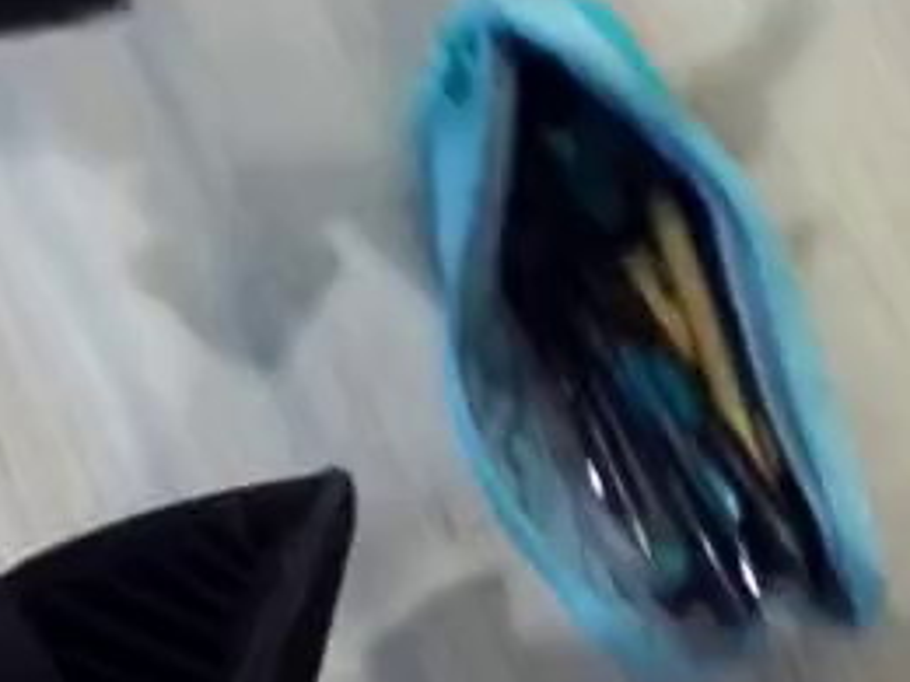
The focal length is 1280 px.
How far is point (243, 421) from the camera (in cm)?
43.4
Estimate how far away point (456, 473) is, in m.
0.436
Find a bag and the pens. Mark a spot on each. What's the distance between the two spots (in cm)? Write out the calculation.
Bag: at (796, 382), depth ≈ 36.7 cm
Pens: at (607, 365), depth ≈ 40.2 cm
Difference across the image ≈ 5.5 cm
Depth difference = 40.2 − 36.7 = 3.5 cm
Distance = √(difference across the image² + depth difference²) = √(5.5² + 3.5²) = 6.5 cm
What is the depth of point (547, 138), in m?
0.410
